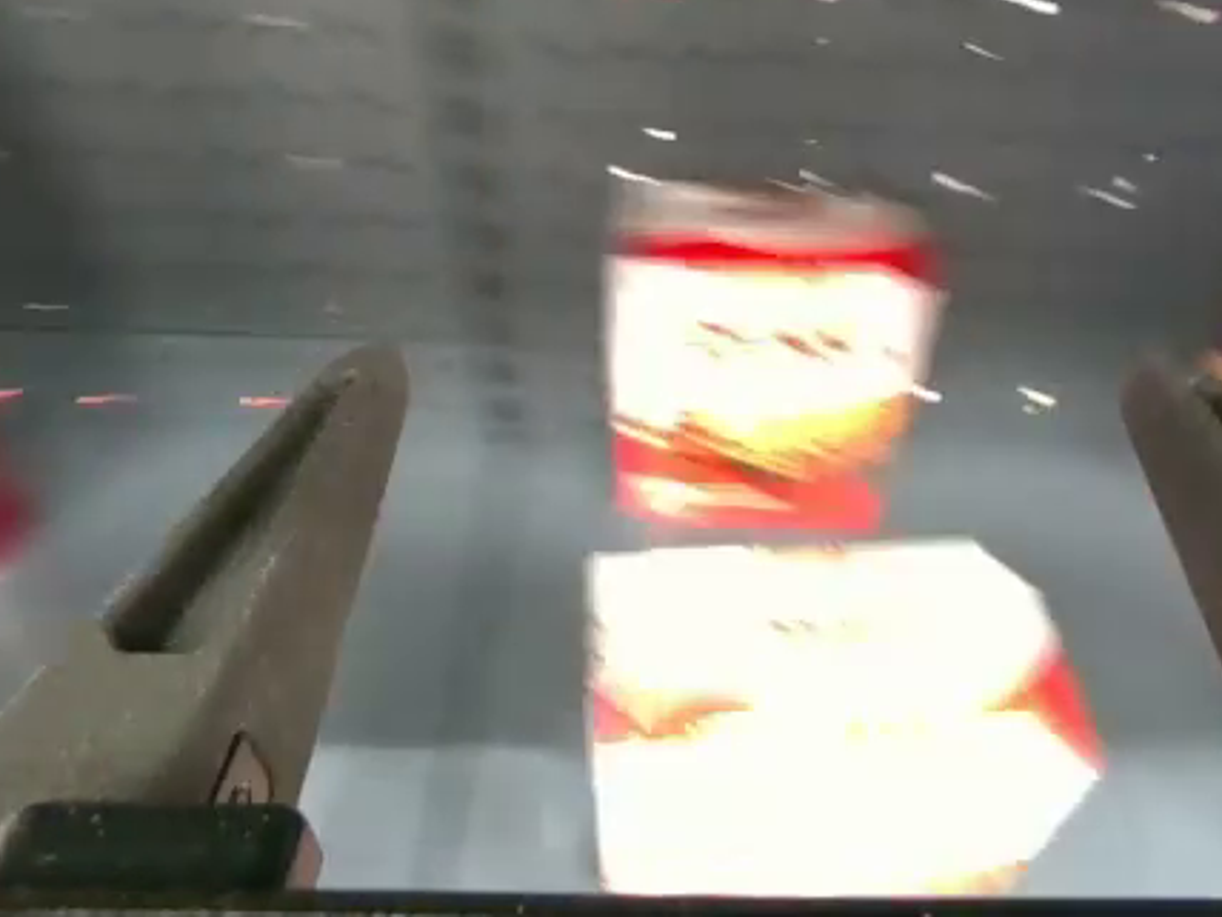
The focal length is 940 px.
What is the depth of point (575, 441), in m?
0.447
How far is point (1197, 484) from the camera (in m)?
0.105
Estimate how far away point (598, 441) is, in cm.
44.7
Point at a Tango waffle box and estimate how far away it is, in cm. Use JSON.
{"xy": [775, 301], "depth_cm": 33.4}
